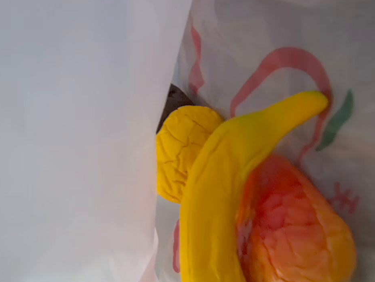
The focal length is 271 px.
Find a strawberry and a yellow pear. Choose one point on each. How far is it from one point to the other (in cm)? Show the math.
Strawberry: pixel (298, 232), depth ≈ 11.0 cm
Yellow pear: pixel (180, 149), depth ≈ 16.7 cm
Difference in the image plane ≈ 6.0 cm
Depth difference = 16.7 - 11.0 = 5.7 cm
Distance = sqrt(difference in the image plane^2 + depth difference^2) = sqrt(6.0^2 + 5.7^2) = 8.3 cm
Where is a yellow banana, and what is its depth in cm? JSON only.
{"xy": [218, 232], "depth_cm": 11.2}
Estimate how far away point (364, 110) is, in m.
0.111
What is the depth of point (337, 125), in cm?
12.3
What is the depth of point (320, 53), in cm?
12.4
